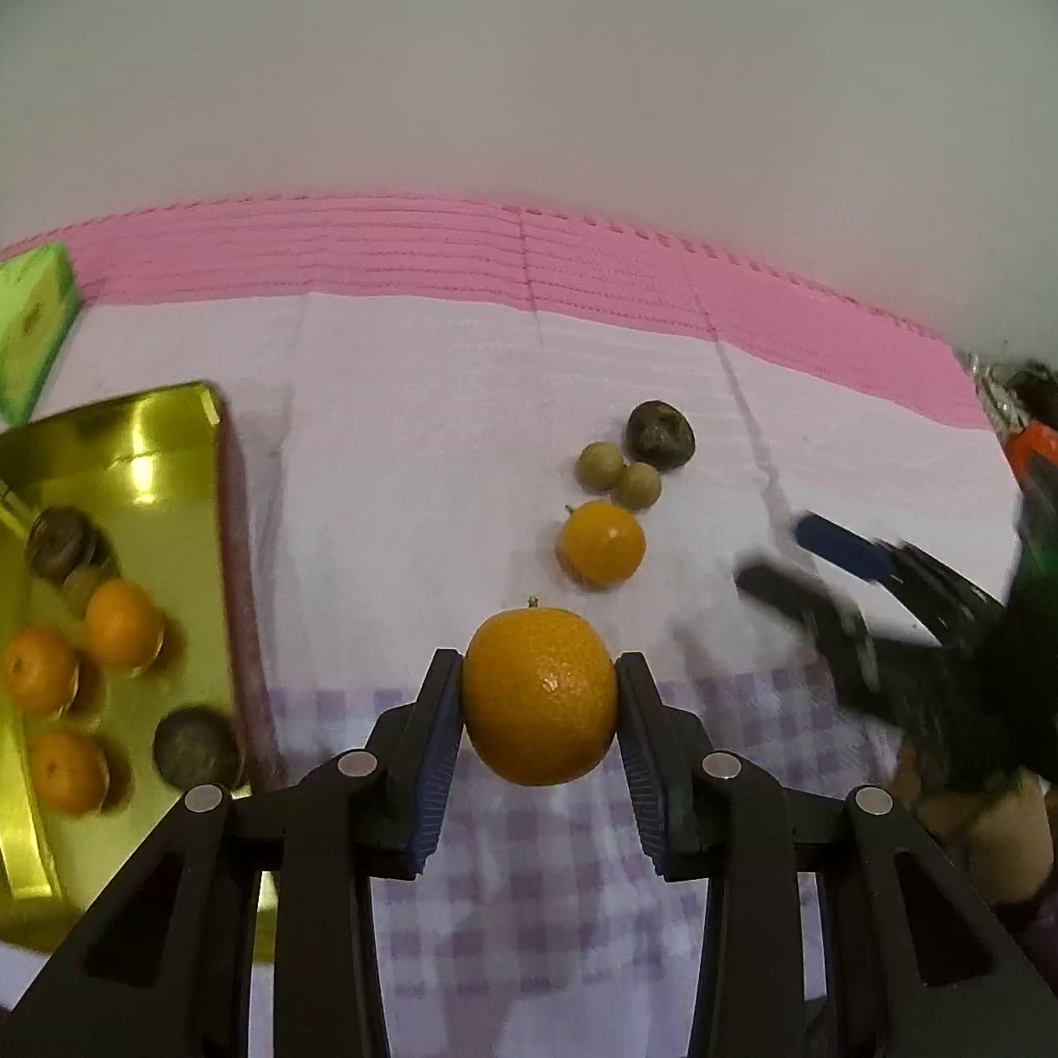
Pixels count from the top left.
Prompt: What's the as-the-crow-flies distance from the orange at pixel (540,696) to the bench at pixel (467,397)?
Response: Roughly 22.2 centimeters.

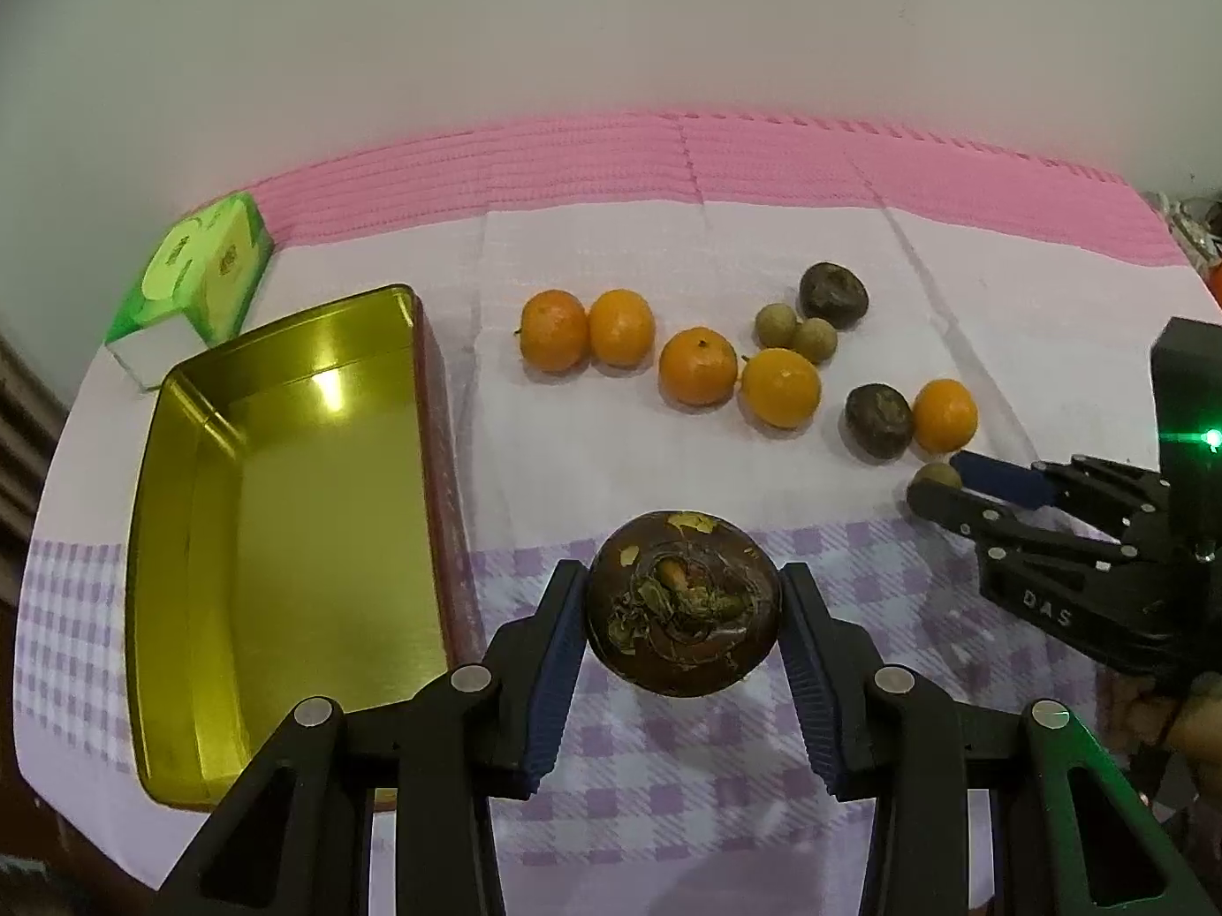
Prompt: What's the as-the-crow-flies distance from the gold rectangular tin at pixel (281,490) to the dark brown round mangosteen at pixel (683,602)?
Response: Roughly 25.1 centimeters.

